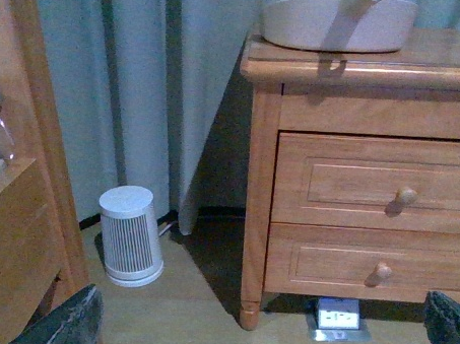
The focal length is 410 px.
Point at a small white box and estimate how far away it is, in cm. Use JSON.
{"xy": [338, 317], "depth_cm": 76.9}
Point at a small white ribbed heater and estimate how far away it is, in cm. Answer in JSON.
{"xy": [130, 234], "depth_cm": 81.2}
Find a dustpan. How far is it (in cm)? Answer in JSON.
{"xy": [338, 21], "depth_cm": 52.3}
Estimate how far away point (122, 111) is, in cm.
85.1
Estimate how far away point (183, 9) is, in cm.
76.6
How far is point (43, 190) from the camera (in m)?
0.50
